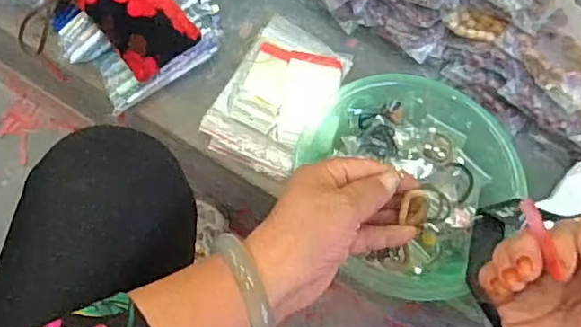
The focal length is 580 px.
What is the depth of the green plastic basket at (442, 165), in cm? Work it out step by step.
Opposite edges: (295, 165), (522, 165)
True size ≈ 25.2 cm
Apparent size = 522 − 295 = 227 px
Distance from the camera = focal length × true size ÷ apparent size = 580 × 25.2 ÷ 227 = 64.4 cm
